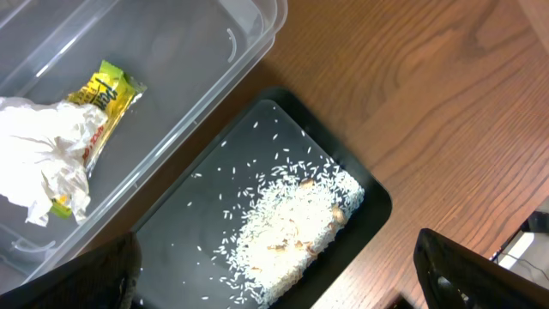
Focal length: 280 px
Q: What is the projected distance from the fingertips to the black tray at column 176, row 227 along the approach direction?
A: 6.1 inches.
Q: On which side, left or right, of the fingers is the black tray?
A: Left.
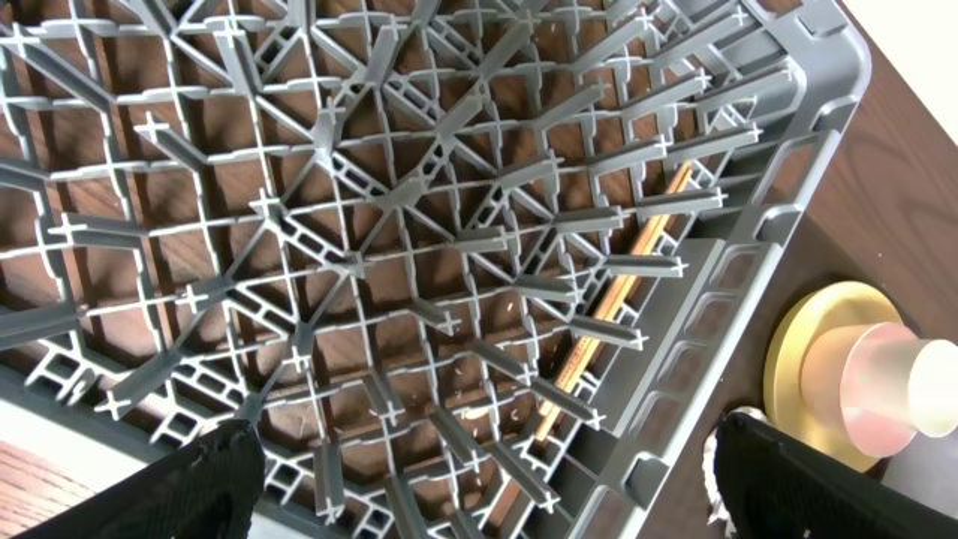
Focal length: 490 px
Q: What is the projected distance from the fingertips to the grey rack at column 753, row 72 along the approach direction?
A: 14.0 inches.
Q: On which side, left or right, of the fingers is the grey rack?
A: Right.
